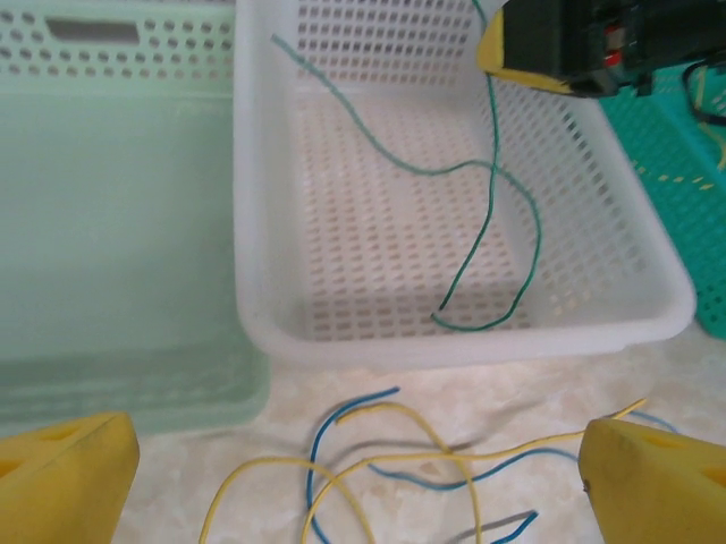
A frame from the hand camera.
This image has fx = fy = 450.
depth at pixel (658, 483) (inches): 2.8
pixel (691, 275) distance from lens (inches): 14.6
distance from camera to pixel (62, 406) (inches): 10.9
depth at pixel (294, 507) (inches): 10.6
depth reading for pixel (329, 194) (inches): 15.0
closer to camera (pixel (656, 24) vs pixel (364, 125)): pixel (656, 24)
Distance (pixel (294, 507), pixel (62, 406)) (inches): 6.2
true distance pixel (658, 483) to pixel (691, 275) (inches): 15.0
